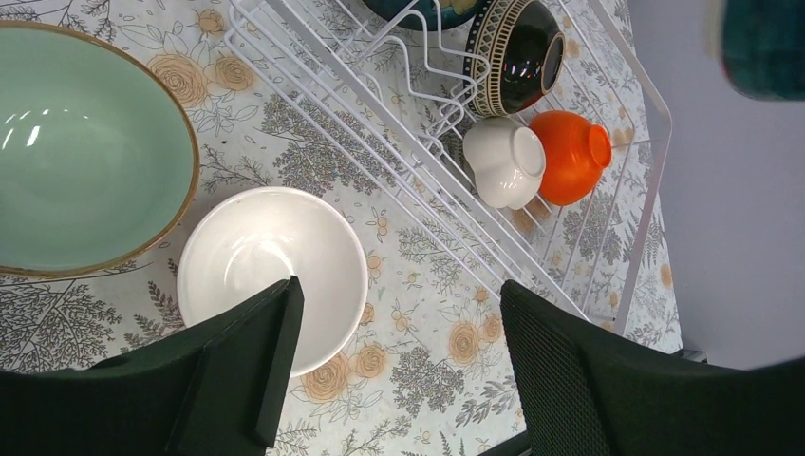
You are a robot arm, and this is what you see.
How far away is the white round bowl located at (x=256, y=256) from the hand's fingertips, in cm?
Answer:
17.3 cm
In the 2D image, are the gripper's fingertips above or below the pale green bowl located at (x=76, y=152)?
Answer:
below
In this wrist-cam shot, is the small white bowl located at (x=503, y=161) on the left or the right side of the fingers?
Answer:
right
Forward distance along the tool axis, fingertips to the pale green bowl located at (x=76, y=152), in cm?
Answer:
11.0 cm
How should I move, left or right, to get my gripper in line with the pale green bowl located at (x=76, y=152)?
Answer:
left
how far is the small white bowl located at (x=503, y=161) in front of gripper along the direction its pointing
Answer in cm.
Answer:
21.0 cm
